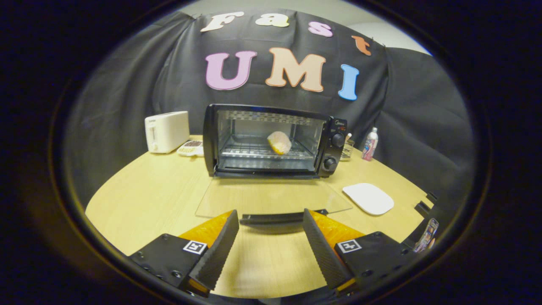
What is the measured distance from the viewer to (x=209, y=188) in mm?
302

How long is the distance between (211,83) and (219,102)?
0.155 meters

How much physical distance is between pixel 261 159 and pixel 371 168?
497 millimetres

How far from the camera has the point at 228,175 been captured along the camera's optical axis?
325mm

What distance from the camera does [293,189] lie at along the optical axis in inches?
13.62

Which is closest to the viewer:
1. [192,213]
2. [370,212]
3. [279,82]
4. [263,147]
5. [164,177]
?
[192,213]

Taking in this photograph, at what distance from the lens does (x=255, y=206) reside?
0.268 m

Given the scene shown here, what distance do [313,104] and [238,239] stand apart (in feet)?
2.728

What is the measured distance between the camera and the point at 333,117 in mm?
311

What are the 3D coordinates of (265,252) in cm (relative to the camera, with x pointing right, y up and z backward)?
(-1.2, -16.9, -16.8)

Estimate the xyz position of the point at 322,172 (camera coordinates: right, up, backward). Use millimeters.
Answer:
(142, -46, -378)

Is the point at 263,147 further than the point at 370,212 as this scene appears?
Yes

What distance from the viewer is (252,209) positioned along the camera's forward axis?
260 millimetres

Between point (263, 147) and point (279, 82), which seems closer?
point (263, 147)

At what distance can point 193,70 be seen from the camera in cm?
56.4

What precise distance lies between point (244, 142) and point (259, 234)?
0.359 metres

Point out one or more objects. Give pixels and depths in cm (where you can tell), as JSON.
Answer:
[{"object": "flat white plate", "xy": [368, 198], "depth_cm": 29.8}, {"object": "black toaster oven", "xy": [334, 146], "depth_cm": 34.2}, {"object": "small packet", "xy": [192, 148], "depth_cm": 47.7}, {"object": "pink-and-white bottle", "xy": [370, 145], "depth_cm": 59.7}, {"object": "wooden table", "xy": [144, 199]}, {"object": "white toaster", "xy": [167, 131], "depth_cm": 40.7}]

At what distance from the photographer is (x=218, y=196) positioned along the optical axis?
0.919 ft
